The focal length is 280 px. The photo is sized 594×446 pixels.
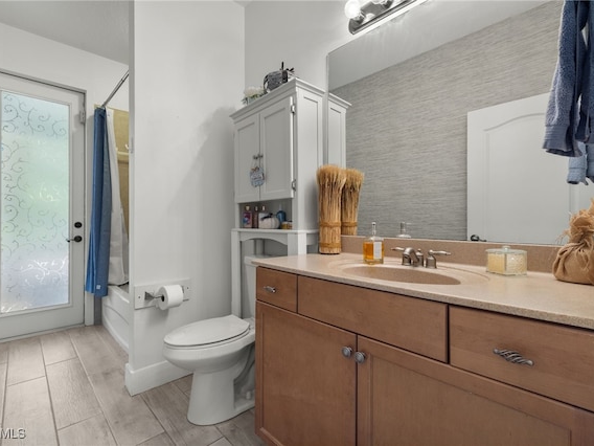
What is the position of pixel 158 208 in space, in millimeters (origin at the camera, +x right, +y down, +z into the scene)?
(-930, -95, 1872)

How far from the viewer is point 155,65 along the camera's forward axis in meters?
1.86

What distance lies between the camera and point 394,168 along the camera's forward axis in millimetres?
1445

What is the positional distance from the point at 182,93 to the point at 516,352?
7.30ft

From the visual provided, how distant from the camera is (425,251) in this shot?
1299 mm

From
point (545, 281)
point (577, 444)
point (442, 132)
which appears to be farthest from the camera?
point (442, 132)

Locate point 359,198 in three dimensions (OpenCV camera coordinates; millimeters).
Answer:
(343, -137, 1598)

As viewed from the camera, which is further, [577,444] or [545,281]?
[545,281]

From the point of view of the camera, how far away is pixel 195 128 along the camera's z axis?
2.06m

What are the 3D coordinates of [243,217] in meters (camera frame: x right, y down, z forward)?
(-0.40, -0.04, 2.07)

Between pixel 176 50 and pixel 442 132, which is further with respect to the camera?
pixel 176 50

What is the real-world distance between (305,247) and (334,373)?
75cm

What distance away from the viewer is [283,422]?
116 cm

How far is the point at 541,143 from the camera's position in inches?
41.4

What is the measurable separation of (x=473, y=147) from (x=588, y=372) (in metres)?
0.90

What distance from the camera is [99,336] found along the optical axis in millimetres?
2527

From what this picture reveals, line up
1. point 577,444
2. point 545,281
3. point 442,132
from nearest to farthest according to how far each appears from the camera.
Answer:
1. point 577,444
2. point 545,281
3. point 442,132

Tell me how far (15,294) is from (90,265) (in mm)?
685

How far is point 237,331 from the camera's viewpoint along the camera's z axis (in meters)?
1.55

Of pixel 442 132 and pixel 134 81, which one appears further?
pixel 134 81

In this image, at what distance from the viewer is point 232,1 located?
2.29m

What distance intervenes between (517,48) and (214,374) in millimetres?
1965

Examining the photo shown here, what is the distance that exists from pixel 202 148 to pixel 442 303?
1.89 meters
